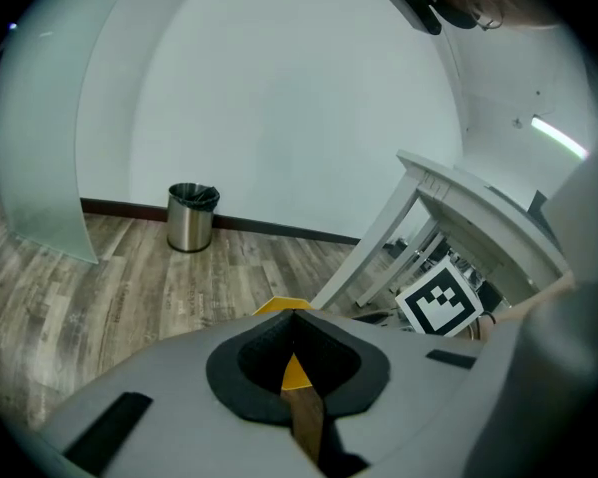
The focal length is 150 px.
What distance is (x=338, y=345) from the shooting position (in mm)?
65

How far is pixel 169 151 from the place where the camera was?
55.1cm

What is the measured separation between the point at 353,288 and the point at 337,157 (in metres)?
0.99

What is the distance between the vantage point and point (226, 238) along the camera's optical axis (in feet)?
2.98

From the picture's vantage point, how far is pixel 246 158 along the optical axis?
2.517 ft

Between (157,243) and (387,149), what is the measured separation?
182.4cm

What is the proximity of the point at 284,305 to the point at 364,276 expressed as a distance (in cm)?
114.1

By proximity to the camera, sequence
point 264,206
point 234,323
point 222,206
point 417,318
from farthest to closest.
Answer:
point 264,206 > point 222,206 > point 417,318 > point 234,323

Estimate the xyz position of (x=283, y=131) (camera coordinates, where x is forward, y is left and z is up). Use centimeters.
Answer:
(75.1, 8.5, 62.1)

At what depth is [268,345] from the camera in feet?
0.25

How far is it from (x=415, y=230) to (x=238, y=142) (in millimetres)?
3098

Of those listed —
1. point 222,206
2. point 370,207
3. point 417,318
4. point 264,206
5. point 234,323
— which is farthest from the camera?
point 370,207

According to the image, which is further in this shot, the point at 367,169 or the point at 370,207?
the point at 370,207

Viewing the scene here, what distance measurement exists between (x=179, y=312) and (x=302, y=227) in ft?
3.46

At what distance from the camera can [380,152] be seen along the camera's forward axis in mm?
1119

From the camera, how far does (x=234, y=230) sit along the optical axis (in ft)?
3.32

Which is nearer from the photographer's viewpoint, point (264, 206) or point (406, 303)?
point (406, 303)

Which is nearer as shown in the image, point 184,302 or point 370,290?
point 184,302

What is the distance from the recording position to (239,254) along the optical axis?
0.85 meters

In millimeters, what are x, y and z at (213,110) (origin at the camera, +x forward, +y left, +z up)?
(535, 416, 635)

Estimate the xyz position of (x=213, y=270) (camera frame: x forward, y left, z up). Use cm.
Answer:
(67.7, 42.3, -15.9)

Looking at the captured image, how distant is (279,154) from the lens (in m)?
0.83

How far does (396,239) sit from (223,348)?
276.7 cm
